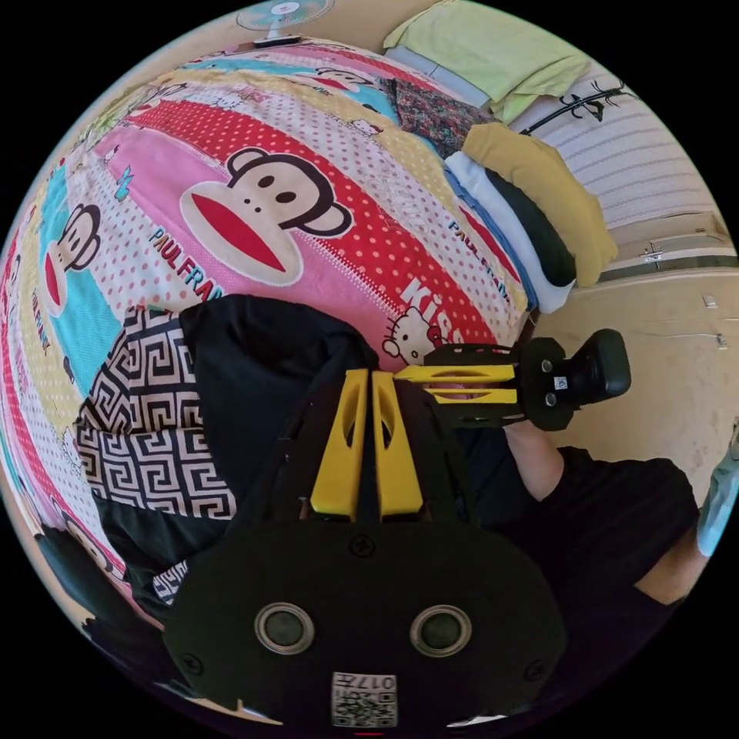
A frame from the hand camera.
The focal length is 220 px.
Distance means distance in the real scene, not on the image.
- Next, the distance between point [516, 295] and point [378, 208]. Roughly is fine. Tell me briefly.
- ~284 millimetres
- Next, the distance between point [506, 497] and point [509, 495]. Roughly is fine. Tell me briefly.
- ~8 millimetres
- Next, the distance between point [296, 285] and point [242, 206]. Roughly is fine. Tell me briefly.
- ~127 millimetres
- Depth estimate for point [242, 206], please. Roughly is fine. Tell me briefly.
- Its depth is about 177 millimetres.
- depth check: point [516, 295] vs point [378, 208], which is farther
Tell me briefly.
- I'd go with point [516, 295].
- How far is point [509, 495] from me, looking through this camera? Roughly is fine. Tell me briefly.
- The camera is 340 millimetres from point [509, 495].
